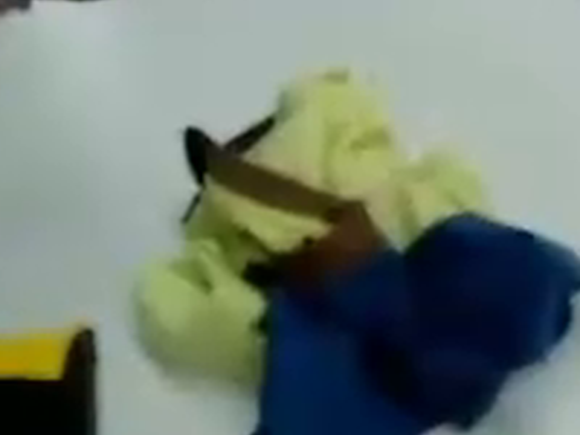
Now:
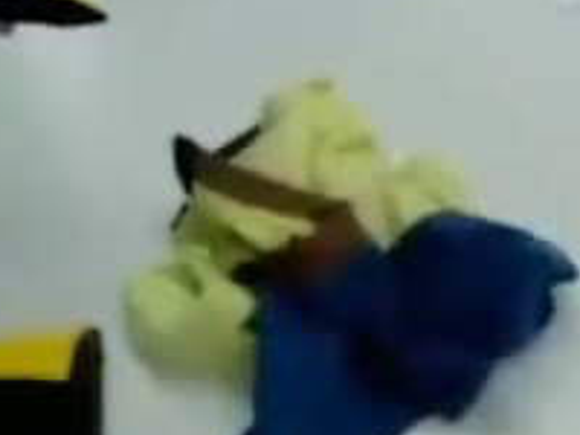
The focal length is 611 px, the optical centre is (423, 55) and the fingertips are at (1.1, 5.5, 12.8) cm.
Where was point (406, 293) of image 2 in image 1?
[420, 296]
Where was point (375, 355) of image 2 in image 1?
[388, 359]
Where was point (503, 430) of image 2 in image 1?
out of view
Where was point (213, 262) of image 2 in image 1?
[224, 260]
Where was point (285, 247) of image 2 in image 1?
[298, 249]
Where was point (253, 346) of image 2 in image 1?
[262, 348]
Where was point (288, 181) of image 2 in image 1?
[301, 179]
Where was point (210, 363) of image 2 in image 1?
[219, 363]
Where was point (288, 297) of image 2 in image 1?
[299, 298]
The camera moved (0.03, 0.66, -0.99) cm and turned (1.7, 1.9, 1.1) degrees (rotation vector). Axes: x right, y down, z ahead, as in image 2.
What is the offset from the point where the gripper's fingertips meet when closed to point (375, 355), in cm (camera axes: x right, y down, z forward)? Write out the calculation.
Same point in image 1: (388, 359)
Lens distortion: large, but it has little effect on this depth
Without the rotation = (388, 359) rotated by (-1.7, -1.9, -1.1) degrees = (373, 384)
Parallax in y = 384 - 355 = 29 px
Pixels from centre = 384 - 55 = 329 px
Depth = (focal length × move down - pixels from centre × move ahead) / parallax = (611 × 0.66 - 329 × (-0.99)) / 29 = (403.26 - (-325.71)) / 29 = 728.97 / 29 = 25.1 cm
Right of the camera ≈ -2.2 cm
Down from the camera ≈ 13.5 cm
From the fingertips = (right, down, depth) - fingertips = (-2.2, 13.5, 25.1) - (1.1, 5.5, 12.8) = (-3.3, 8.0, 12.3) cm
Would closing now pinch that exact spot? no
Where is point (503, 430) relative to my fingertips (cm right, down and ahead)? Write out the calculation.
Same point in image 1: out of view, so can't triangulate
Depth ≈ 21.8 cm
Right of the camera ≈ 3.3 cm
Down from the camera ≈ 15.6 cm
From the fingertips = (right, down, depth) - fingertips = (3.3, 15.6, 21.8) - (1.1, 5.5, 12.8) = (2.2, 10.1, 9.0) cm
Would closing now pinch that exact spot? no
